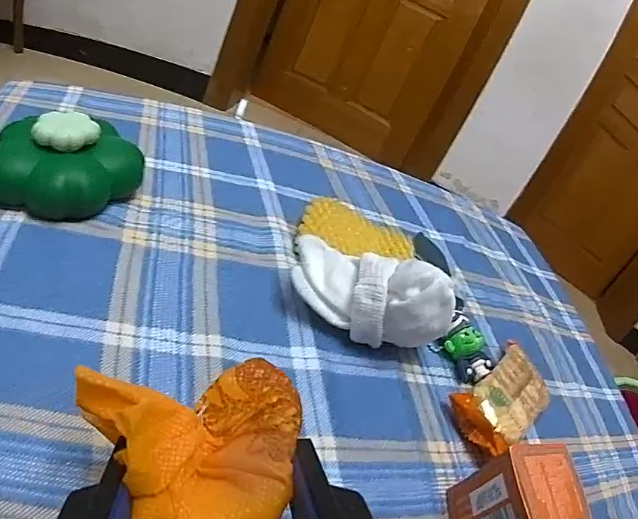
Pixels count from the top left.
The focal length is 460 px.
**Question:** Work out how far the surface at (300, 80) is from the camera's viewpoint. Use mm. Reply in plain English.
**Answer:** The camera is separated from the surface at (300, 80) by 2046 mm.

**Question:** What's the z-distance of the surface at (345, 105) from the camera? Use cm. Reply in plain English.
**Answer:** The depth of the surface at (345, 105) is 204.5 cm.

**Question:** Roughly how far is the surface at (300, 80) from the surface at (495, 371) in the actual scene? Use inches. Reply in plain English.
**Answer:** The Euclidean distance from the surface at (300, 80) to the surface at (495, 371) measures 79.3 in.

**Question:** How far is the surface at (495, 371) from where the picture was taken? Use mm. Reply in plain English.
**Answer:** The estimated depth of the surface at (495, 371) from the camera is 246 mm.

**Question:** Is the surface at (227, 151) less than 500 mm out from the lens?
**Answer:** yes

